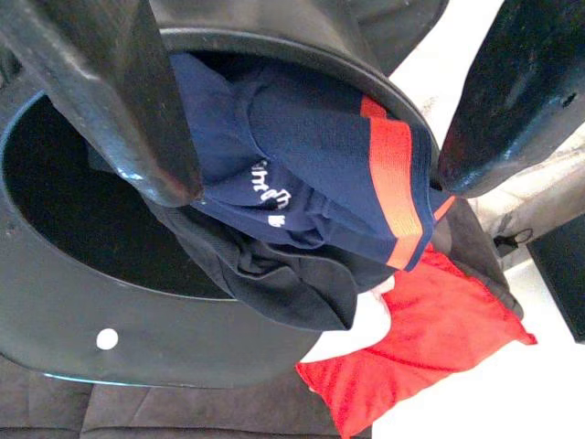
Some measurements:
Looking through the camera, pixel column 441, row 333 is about 79 centimeters away.
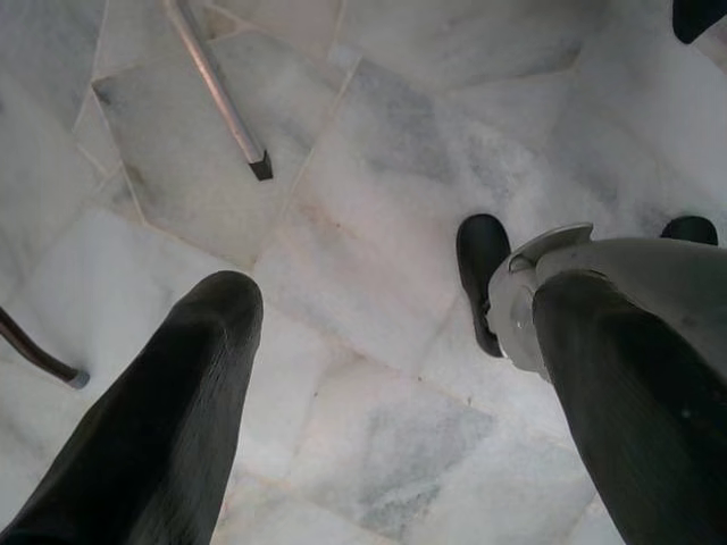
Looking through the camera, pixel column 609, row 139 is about 58 centimeters away.
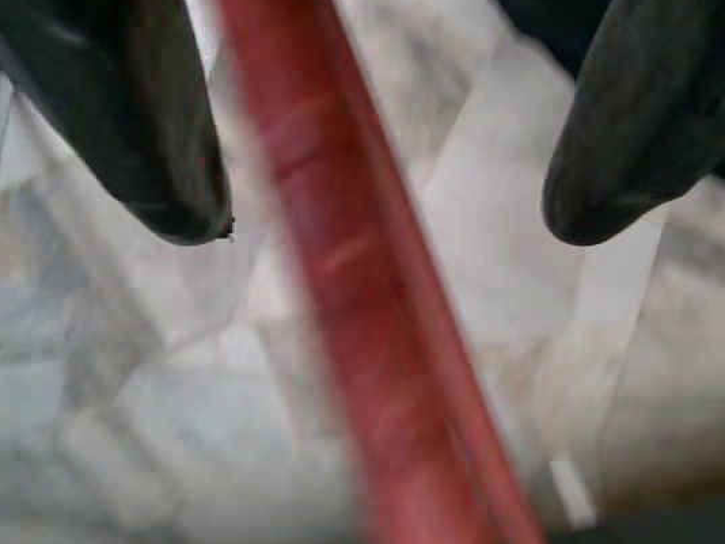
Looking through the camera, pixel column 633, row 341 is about 88 centimeters away.
